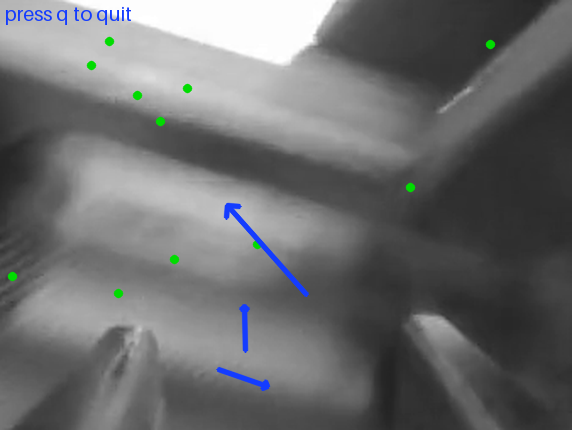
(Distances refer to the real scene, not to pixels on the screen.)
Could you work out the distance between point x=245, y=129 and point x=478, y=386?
around 52 millimeters
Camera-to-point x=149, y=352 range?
around 108 millimeters
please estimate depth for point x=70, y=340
around 148 millimeters
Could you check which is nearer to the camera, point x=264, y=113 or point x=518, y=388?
point x=518, y=388
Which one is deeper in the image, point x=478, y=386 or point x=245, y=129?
point x=245, y=129
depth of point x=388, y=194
around 127 millimeters
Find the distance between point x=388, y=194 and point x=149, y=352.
around 44 millimeters
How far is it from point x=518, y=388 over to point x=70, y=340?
around 85 millimeters
